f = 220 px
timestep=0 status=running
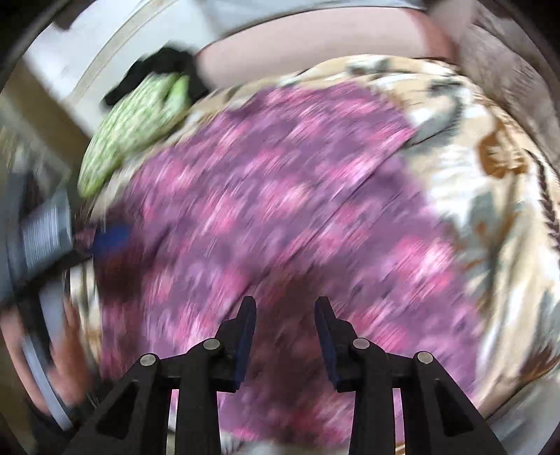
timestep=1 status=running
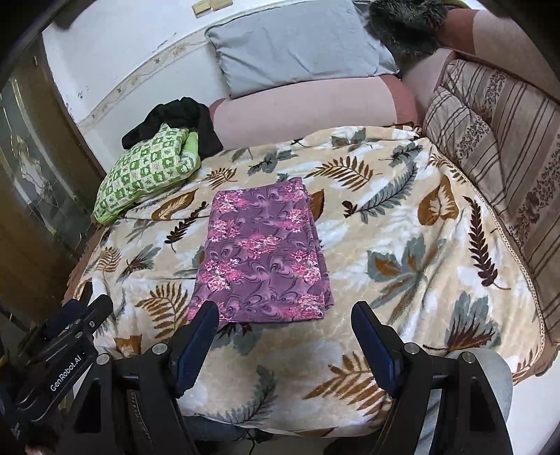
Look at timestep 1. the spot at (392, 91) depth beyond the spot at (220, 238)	14 centimetres
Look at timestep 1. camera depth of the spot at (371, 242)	35 centimetres
